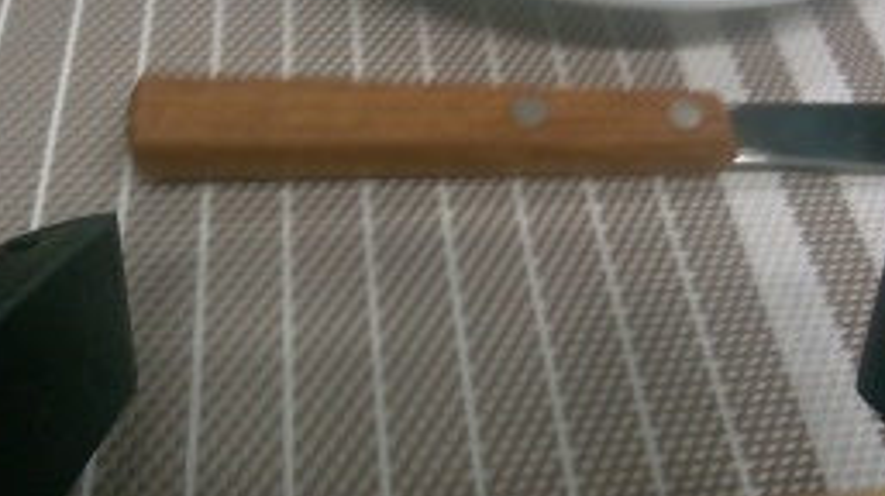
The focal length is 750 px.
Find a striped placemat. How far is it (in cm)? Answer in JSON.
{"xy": [449, 356], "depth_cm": 10.8}
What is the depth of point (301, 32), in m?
0.138
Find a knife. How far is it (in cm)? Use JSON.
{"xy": [253, 125], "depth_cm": 11.1}
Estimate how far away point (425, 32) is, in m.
0.141
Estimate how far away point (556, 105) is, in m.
0.121
